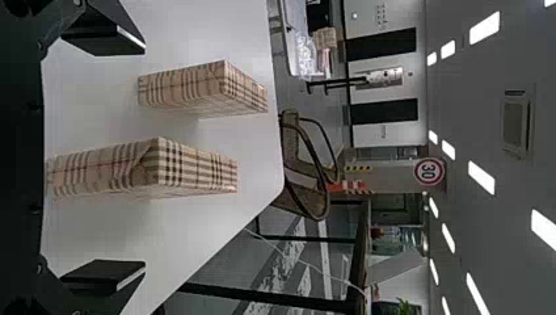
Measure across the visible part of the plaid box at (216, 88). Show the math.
Real span ≈ 12.8 cm
Edges: (139, 95), (260, 85)
Apparent span = √((260 - 139)² + (95 - 85)²) = 121 px
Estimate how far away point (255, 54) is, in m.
0.58
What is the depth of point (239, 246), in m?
2.45
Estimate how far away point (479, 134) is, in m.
4.90
